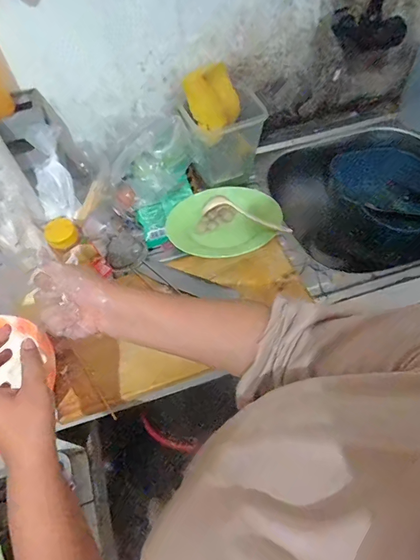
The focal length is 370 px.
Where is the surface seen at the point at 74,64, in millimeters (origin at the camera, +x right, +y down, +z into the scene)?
(-213, -340, 581)

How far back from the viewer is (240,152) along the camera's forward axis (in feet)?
2.296

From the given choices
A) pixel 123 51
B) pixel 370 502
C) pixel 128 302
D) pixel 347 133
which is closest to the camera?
pixel 370 502

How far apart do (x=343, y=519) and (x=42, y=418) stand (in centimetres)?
25.8

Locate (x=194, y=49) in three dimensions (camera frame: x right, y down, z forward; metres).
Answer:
(-0.026, -0.387, 0.617)

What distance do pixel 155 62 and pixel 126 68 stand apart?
4.9 cm

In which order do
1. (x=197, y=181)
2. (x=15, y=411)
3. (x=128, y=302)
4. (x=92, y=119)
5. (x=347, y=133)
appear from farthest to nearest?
(x=347, y=133), (x=197, y=181), (x=92, y=119), (x=128, y=302), (x=15, y=411)

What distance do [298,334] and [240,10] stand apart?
0.525 metres

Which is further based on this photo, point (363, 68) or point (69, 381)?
point (363, 68)

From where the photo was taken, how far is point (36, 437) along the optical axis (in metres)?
0.319

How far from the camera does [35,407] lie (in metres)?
0.329

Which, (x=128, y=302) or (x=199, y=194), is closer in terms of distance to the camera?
(x=128, y=302)

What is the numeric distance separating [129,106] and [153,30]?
0.128 m

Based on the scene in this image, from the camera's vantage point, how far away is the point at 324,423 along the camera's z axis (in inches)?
9.68

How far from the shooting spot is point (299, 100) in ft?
2.484

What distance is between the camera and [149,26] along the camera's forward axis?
571 mm

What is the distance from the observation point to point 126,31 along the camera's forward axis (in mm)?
564

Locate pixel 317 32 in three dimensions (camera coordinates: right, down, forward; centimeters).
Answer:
(19.2, -44.4, 65.9)

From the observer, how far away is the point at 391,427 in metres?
0.209

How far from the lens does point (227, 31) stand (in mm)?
604

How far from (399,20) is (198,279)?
560 mm

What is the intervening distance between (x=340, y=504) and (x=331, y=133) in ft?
2.684

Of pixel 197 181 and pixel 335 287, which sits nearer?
pixel 335 287
